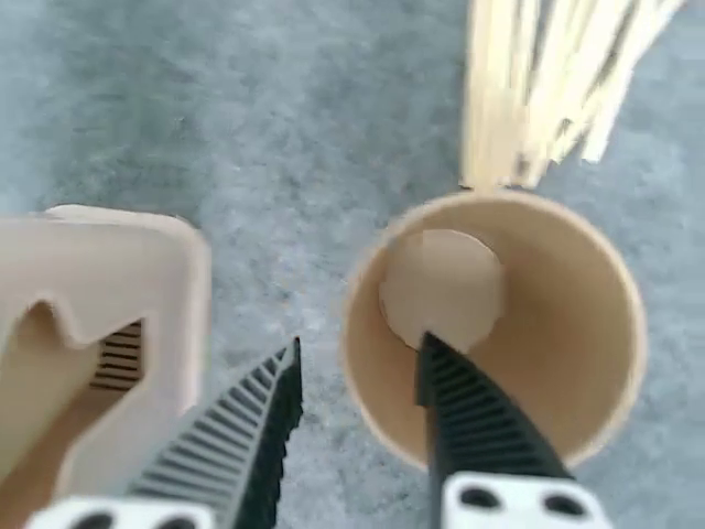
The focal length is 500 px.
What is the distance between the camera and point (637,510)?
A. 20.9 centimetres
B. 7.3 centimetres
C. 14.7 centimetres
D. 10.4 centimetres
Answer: A
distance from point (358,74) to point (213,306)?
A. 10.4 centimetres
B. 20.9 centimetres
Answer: A
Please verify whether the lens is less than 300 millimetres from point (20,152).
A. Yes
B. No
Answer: A
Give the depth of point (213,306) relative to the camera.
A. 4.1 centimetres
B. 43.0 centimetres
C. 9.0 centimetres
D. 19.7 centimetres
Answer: D
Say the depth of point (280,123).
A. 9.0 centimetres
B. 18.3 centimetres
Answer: B
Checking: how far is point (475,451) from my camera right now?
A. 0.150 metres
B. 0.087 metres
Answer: B
